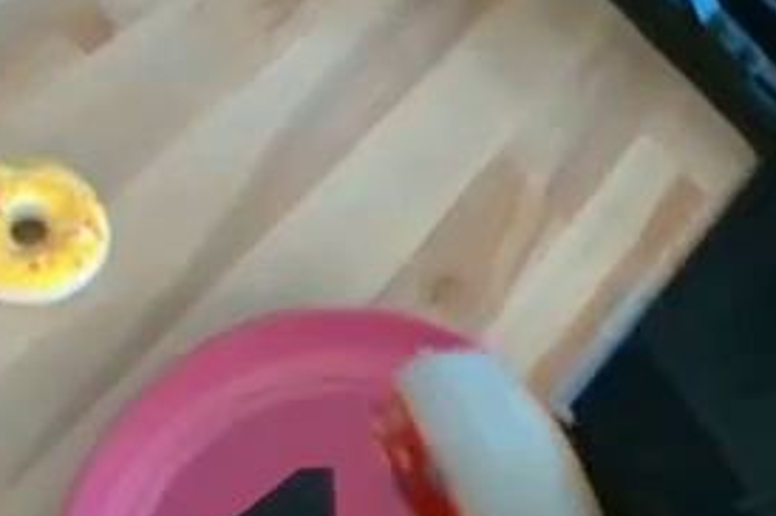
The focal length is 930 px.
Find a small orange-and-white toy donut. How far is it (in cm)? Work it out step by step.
Position in the image: (26, 233)
Edge pixels: (25, 160), (25, 301)
Size in pixels = 301 − 160 = 141 px
Real size ≈ 4.6 cm
Distance = focal length × real size ÷ size in pixels = 930 × 4.6 ÷ 141 = 30.3 cm
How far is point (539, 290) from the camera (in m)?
0.380
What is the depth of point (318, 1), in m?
0.375
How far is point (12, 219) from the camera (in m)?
0.289
